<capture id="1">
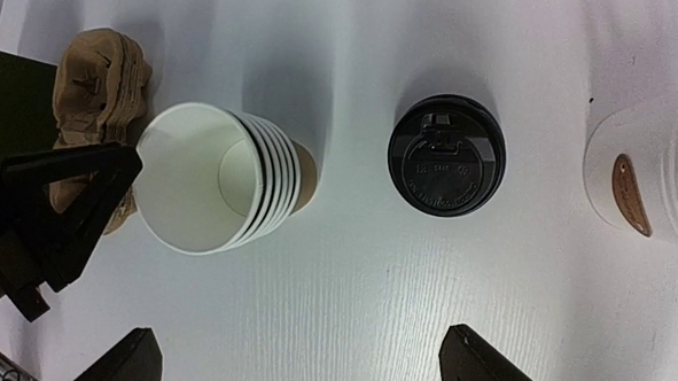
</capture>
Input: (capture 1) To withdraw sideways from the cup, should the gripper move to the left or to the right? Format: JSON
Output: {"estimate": "right"}
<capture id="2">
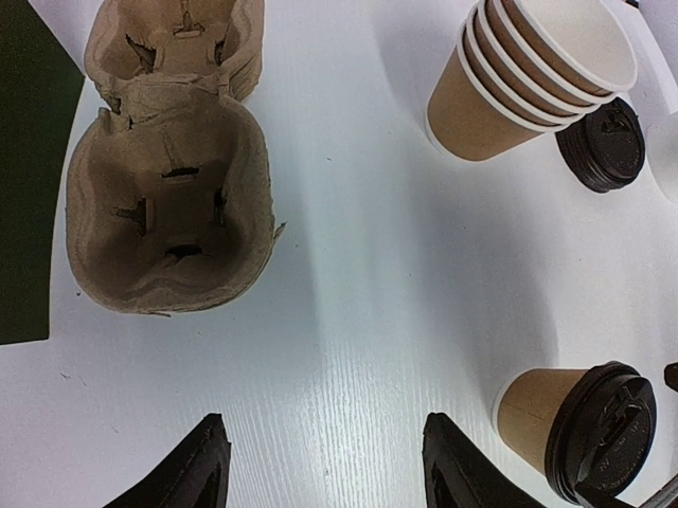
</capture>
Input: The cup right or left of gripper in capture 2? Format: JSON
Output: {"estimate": "right"}
